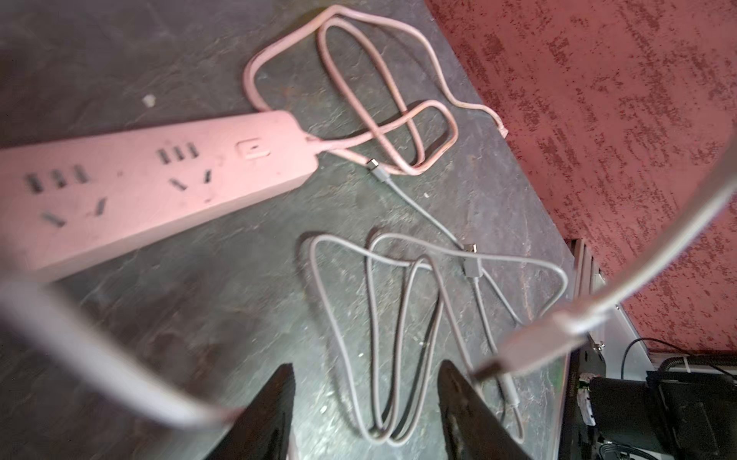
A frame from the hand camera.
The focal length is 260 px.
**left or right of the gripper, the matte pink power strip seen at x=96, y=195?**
Left, judging by the image.

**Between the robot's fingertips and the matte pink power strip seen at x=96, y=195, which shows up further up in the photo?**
The matte pink power strip seen at x=96, y=195 is further up in the photo.

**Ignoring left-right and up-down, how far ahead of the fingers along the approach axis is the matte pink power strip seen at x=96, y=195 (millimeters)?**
Something like 37 millimeters.

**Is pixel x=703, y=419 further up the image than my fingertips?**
No.

